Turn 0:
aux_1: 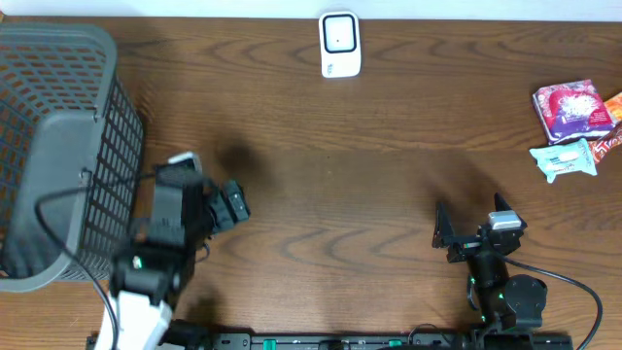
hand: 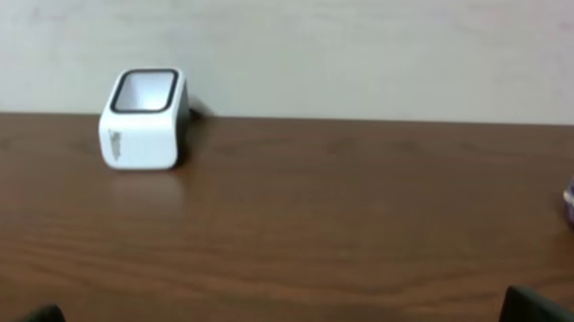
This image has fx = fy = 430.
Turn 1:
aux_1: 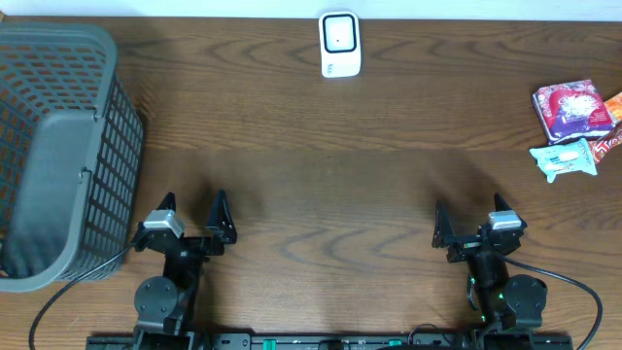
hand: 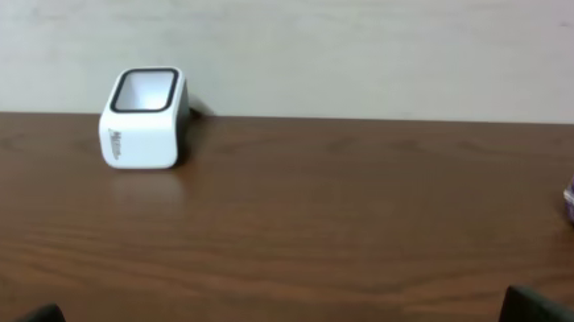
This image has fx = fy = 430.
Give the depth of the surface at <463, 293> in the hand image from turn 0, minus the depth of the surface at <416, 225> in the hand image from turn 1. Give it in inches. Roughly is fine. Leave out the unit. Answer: -3
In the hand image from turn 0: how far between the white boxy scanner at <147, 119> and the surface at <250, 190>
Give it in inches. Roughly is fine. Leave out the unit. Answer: 5
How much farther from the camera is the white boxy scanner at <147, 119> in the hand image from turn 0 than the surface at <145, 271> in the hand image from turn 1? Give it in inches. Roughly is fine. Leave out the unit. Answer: 5
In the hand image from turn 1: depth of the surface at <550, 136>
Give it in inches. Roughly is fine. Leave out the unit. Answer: 22
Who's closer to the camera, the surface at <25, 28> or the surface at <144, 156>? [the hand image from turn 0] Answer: surface at <144, 156>
